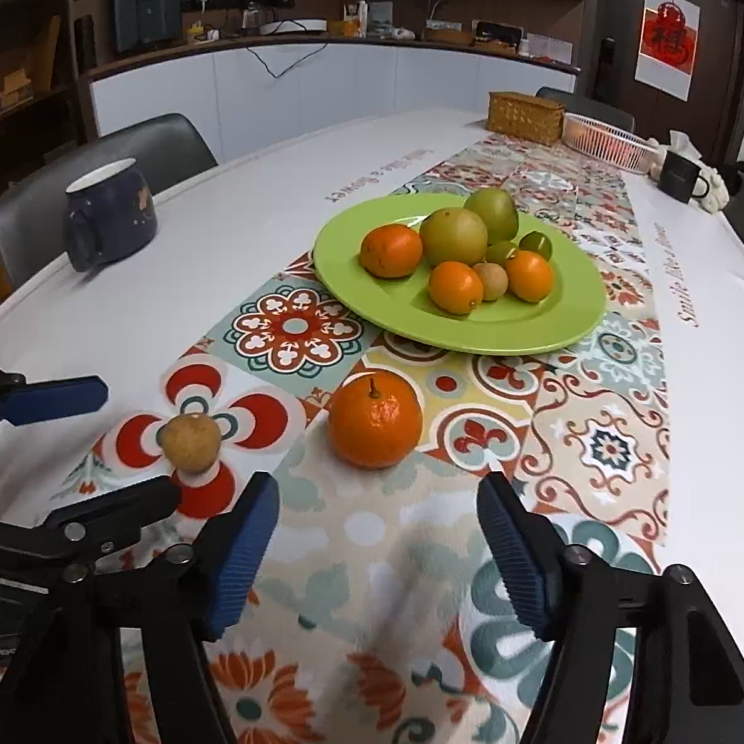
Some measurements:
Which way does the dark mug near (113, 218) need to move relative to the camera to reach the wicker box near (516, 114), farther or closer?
Farther
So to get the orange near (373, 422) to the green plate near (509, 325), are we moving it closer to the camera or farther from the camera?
Farther
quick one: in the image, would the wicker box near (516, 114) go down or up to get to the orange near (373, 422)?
Down
